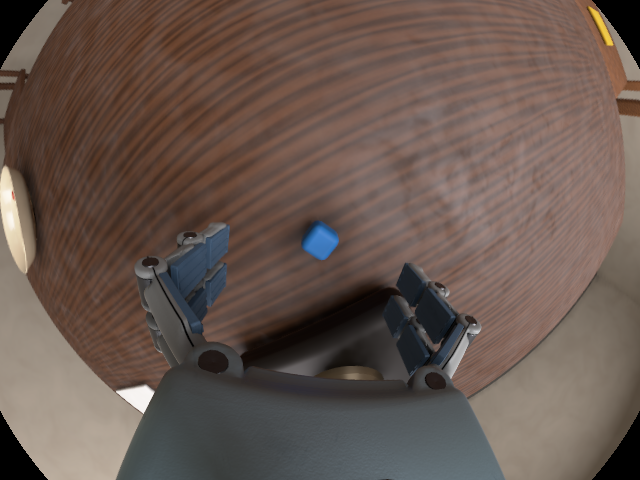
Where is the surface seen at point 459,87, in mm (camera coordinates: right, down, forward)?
(140, -153, 150)

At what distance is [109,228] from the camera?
0.609ft

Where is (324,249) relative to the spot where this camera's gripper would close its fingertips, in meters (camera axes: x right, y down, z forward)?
(0.008, -0.017, 0.031)

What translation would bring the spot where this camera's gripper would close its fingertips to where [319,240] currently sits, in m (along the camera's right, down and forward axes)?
(0.004, -0.024, 0.028)

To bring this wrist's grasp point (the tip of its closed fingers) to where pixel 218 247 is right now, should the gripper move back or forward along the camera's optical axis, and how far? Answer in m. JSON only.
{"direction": "back", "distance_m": 0.029}

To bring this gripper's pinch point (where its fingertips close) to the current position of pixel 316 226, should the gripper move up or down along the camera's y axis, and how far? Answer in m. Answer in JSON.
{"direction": "up", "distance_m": 0.035}

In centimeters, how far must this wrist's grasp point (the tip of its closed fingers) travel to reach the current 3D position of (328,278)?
7.1

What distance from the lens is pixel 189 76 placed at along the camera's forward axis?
0.458 ft

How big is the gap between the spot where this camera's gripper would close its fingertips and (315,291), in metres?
0.078

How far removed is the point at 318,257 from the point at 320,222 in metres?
0.029

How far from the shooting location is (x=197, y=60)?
134 millimetres

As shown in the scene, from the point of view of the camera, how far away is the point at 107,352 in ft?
0.905

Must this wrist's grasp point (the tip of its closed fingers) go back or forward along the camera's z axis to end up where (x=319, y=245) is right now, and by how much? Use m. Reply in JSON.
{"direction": "forward", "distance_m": 0.030}

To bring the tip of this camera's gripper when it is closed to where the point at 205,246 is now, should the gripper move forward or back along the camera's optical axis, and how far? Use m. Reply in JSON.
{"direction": "back", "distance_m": 0.047}

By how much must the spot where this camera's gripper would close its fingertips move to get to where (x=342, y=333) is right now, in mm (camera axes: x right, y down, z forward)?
(26, 63, 45)

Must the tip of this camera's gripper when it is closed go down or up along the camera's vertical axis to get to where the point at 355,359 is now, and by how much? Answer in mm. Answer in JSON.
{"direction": "down", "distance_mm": 98}

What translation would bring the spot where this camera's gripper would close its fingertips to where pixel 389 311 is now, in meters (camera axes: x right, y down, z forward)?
(0.056, 0.028, 0.002)

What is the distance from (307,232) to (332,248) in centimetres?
2.5

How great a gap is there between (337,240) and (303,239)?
1.10 inches

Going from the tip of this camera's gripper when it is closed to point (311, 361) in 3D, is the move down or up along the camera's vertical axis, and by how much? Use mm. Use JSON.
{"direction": "down", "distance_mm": 98}
